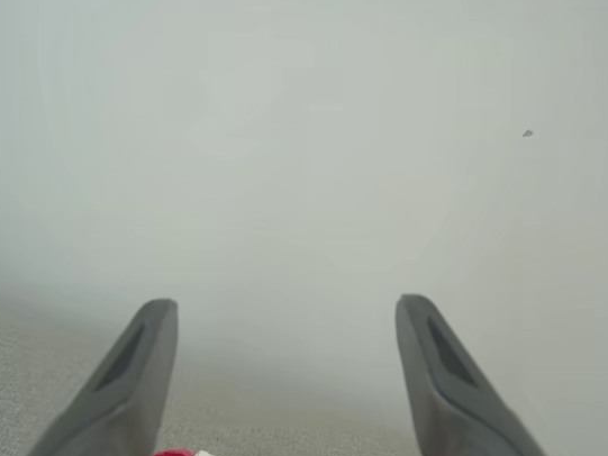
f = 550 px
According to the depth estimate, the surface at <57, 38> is sixteen inches from the camera.
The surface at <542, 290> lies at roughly eighteen inches from the camera.
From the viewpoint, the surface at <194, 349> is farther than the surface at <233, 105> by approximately four inches.
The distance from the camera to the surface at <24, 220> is nineteen inches.
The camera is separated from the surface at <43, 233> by nineteen inches.
